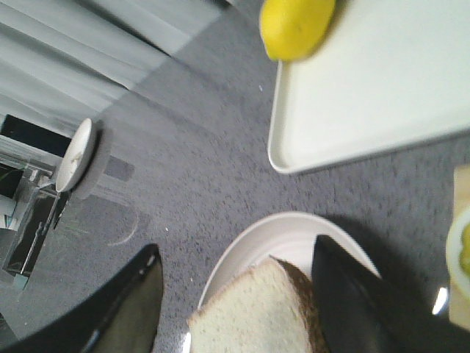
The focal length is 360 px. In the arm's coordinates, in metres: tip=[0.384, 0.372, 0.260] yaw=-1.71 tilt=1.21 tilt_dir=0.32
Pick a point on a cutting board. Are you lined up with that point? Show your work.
Cutting board: pixel (459, 305)
Where the gripper would land, going straight down: (450, 331)
Error right in the image ≈ 0.013 m
Error up in the image ≈ 0.007 m
Image right, in the arm's axes = (cos(yaw), sin(yaw)) = (cos(-1.71), sin(-1.71)) = (-0.139, -0.990)
Image up, in the arm's axes = (-sin(yaw), cos(yaw)) = (0.990, -0.139)
Move = error right · image right + error up · image up = 0.013 · (-0.139, -0.990) + 0.007 · (0.990, -0.139) = (0.005, -0.014) m
Target = tip + move = (0.384, 0.372) + (0.005, -0.014) = (0.389, 0.358) m
Length of the move = √(0.005² + (-0.014)²) = 0.015 m
Lined up (within 0.02 m)? 0.015 < 0.02, so yes
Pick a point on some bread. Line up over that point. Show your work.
Bread: pixel (265, 312)
Where the gripper would land, going straight down: (450, 331)
Error right in the image ≈ -0.075 m
Error up in the image ≈ 0.015 m
Image right, in the arm's axes = (cos(yaw), sin(yaw)) = (cos(-1.71), sin(-1.71)) = (-0.139, -0.990)
Image up, in the arm's axes = (-sin(yaw), cos(yaw)) = (0.990, -0.139)
Move = error right · image right + error up · image up = -0.075 · (-0.139, -0.990) + 0.015 · (0.990, -0.139) = (0.025, 0.072) m
Target = tip + move = (0.384, 0.372) + (0.025, 0.072) = (0.409, 0.444) m
Length of the move = √(0.025² + 0.072²) = 0.076 m
Lined up to begin with (within 0.02 m)? 0.076 ≥ 0.02, so no
